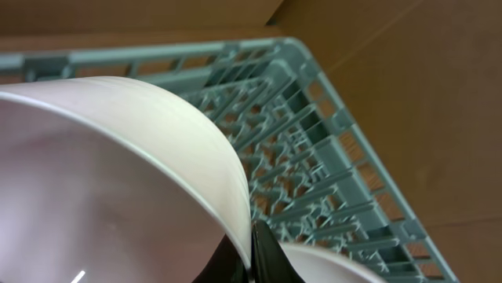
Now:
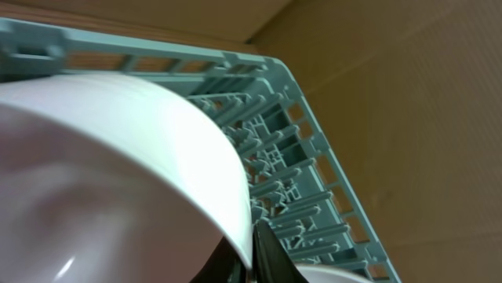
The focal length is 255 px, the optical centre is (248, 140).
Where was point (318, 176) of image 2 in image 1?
[345, 153]
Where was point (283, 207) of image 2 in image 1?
[307, 188]
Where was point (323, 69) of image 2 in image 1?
[349, 39]
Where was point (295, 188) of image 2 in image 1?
[322, 167]
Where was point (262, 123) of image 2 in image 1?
[282, 105]
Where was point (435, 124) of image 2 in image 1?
[488, 83]
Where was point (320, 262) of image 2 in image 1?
[349, 241]
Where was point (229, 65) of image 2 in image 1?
[233, 55]
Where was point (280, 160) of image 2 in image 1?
[304, 140]
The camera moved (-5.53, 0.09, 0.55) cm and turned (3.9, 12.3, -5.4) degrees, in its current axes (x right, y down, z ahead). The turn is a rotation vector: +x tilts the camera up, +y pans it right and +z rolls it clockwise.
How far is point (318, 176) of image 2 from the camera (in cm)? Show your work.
Same point in image 1: (345, 153)
Lens distortion: small
With the camera's turn undone = (345, 153) rotated by (-3.9, -12.3, 5.4) degrees = (284, 175)
Shift in x = 284 - 318 = -34 px
Pixels from centre = 284 - 248 = 36 px
Depth = (focal length * move right - pixels from centre * move ahead) / shift = (255 * (-5.53) - 36 * 0.55) / (-34) = (-1410.15 - 19.8) / (-34) = -1429.95 / (-34) = 42.1 cm
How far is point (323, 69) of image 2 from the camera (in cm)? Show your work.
Same point in image 1: (349, 39)
Lens distortion: small
With the camera's turn undone = (349, 39) rotated by (-3.9, -12.3, 5.4) degrees = (296, 71)
Shift in x = 296 - 323 = -27 px
Pixels from centre = 296 - 248 = 48 px
Depth = (focal length * move right - pixels from centre * move ahead) / shift = (255 * (-5.53) - 48 * 0.55) / (-27) = (-1410.15 - 26.4) / (-27) = -1436.55 / (-27) = 53.2 cm
